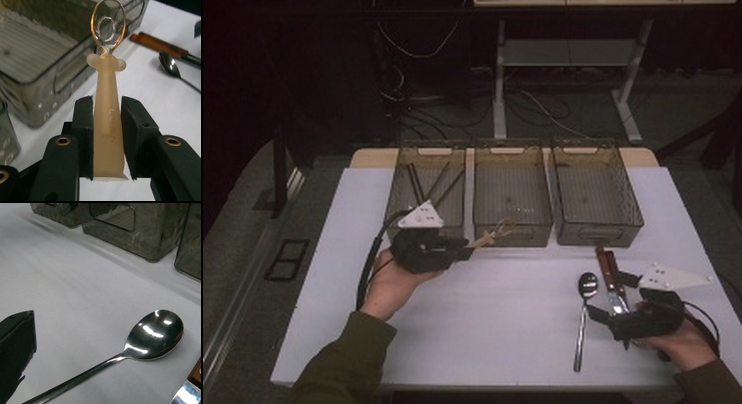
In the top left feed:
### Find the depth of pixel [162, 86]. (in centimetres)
about 28.8 centimetres

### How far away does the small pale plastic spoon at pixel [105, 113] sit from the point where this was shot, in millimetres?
about 89 millimetres

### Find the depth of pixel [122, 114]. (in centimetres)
about 9.3 centimetres

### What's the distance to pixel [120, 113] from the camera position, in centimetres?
about 9.6 centimetres

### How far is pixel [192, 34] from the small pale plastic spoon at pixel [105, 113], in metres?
about 0.391 metres

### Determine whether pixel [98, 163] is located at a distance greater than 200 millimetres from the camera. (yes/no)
no

